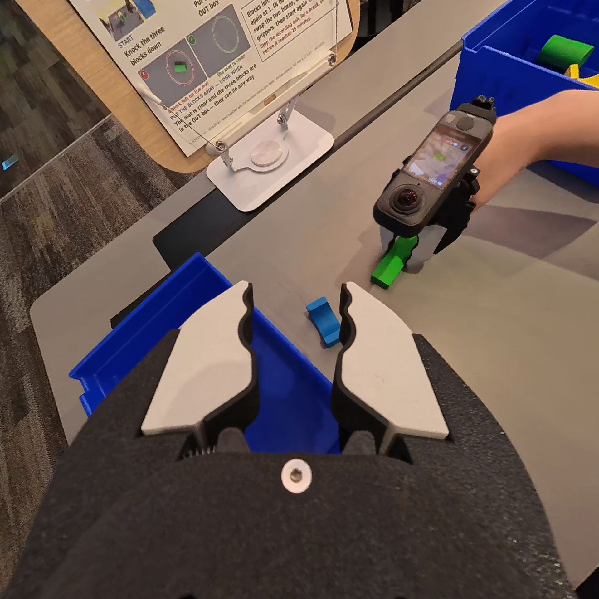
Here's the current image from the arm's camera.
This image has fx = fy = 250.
### depth check: pixel (106, 32) vs the green cylinder seen at (565, 51), which is farther
a) pixel (106, 32)
b) the green cylinder seen at (565, 51)
b) the green cylinder seen at (565, 51)

### Compare the white stand seen at (272, 168) with pixel (187, 38): which one is closer to the camera?
a) pixel (187, 38)
b) the white stand seen at (272, 168)
a) pixel (187, 38)

### dist the white stand seen at (272, 168) to the grey mat seen at (486, 340)?
a) 0.439 m
b) 0.957 m
a) 0.439 m

### am i right that pixel (250, 391) is further from camera than the grey mat seen at (486, 340)
a) Yes
b) No
b) No

### Estimate the camera's range to the green pillar seen at (390, 265).
a) 0.604 m
b) 0.354 m
b) 0.354 m

### From the viewpoint of this shot, is pixel (592, 388) under 0.52 m away?
a) Yes
b) No
a) Yes

### Please tell me the depth of pixel (348, 14) as seen from the camera.
a) 0.329 m
b) 0.158 m
a) 0.329 m

### Which is more close to camera, pixel (33, 50) or pixel (163, 135)?
a) pixel (163, 135)
b) pixel (33, 50)
a) pixel (163, 135)

